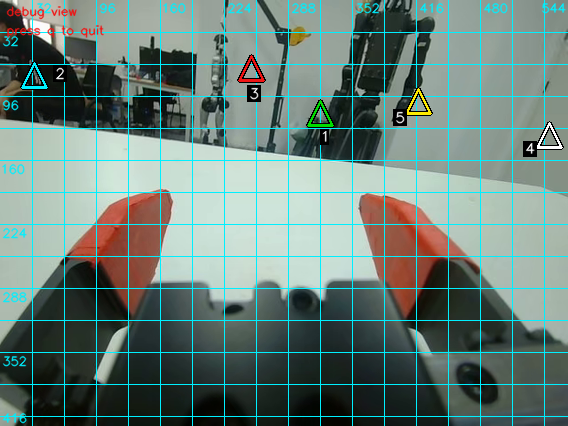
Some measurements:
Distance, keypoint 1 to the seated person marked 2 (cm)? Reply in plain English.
They're about 263 cm apart.
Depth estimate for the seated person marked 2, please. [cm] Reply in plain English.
The camera is 172 cm from the seated person marked 2.
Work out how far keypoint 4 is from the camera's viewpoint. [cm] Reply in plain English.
232 cm or so.
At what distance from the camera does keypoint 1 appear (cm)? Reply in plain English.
Its depth is about 318 cm.
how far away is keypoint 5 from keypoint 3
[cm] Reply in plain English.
Looks like 177 cm.
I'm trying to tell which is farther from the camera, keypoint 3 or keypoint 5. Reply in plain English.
Keypoint 3 is further.
